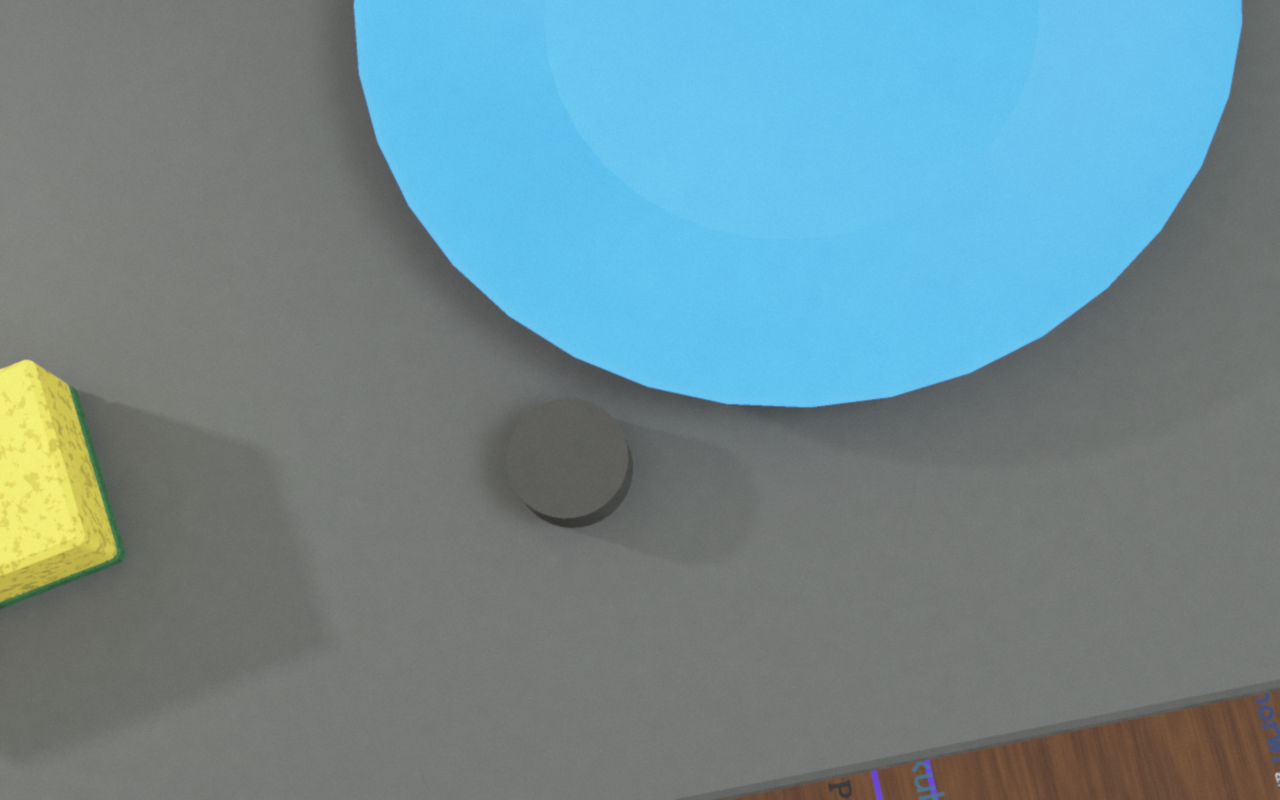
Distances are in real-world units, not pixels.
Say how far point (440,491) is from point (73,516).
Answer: 10.2 cm.
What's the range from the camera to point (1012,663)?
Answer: 48.8 cm.
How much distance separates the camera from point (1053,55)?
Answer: 52.4 cm.
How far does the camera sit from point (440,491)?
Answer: 51.3 cm.
